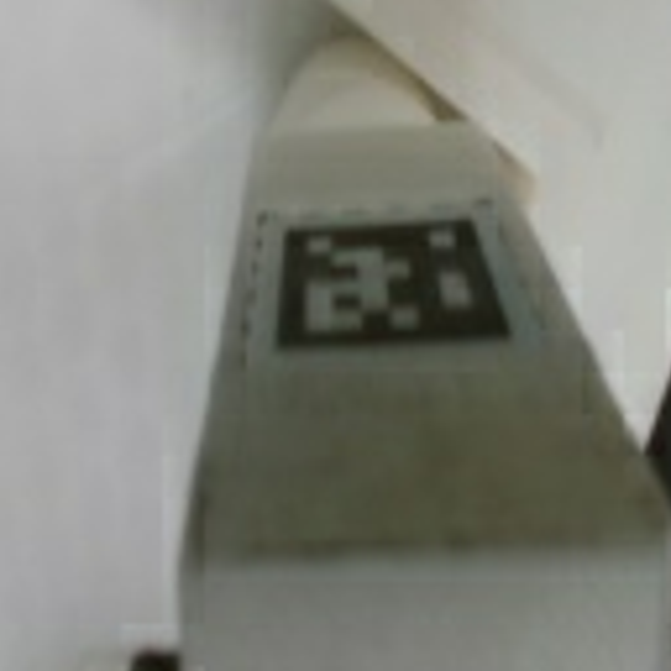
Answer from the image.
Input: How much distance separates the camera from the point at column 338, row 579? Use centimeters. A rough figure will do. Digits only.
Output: 6
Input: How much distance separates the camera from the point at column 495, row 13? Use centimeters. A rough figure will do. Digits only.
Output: 11
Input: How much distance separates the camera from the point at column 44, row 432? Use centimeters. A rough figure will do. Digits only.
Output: 15
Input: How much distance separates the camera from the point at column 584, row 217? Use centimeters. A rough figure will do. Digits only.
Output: 12
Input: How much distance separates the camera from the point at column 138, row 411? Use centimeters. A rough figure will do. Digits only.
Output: 15
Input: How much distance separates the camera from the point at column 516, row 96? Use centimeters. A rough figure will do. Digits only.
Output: 12
